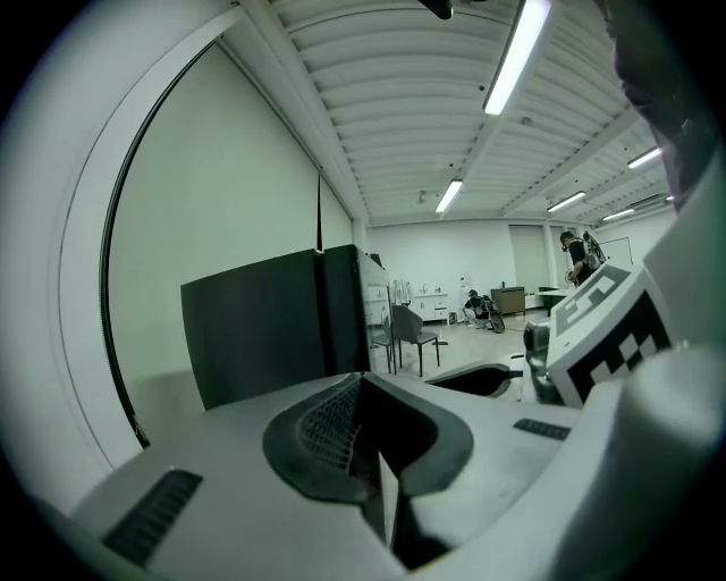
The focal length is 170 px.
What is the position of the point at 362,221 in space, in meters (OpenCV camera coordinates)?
(0.009, -1.577, 3.847)

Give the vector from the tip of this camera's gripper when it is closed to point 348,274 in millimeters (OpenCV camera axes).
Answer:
(-22, -69, 68)

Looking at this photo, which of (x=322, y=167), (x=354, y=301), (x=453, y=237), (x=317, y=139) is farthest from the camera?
(x=453, y=237)

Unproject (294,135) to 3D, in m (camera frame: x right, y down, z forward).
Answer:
(-0.670, -1.524, 1.291)

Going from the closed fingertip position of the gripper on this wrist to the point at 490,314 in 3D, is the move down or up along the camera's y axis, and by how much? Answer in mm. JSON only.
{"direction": "down", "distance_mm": 464}

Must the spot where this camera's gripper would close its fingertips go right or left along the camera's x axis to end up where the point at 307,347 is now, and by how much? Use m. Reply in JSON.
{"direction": "left", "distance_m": 0.071}

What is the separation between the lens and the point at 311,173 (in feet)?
5.696

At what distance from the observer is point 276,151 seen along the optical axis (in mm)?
1075

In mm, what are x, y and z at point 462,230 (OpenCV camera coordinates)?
(2885, -1681, 4389)

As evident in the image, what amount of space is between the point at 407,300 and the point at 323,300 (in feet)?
10.630

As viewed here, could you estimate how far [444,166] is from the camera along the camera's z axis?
2.400 metres

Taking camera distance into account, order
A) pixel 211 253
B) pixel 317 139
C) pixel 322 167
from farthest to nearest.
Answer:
pixel 322 167
pixel 317 139
pixel 211 253

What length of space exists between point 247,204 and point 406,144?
2.300 meters

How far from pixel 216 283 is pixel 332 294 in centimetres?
20.4

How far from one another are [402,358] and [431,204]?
3691mm

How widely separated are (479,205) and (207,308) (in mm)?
5532

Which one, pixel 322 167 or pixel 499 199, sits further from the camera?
pixel 499 199

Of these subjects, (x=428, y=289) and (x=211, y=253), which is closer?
(x=211, y=253)

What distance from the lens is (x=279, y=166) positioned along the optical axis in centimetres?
114.5

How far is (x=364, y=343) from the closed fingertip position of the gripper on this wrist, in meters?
0.069

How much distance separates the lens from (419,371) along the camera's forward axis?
1.904 meters

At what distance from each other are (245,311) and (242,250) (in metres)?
0.852

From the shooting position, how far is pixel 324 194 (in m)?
2.161

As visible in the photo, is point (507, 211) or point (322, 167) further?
point (507, 211)

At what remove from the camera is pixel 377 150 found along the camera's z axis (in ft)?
6.794

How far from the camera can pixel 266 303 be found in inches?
7.79

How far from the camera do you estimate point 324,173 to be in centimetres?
207.2
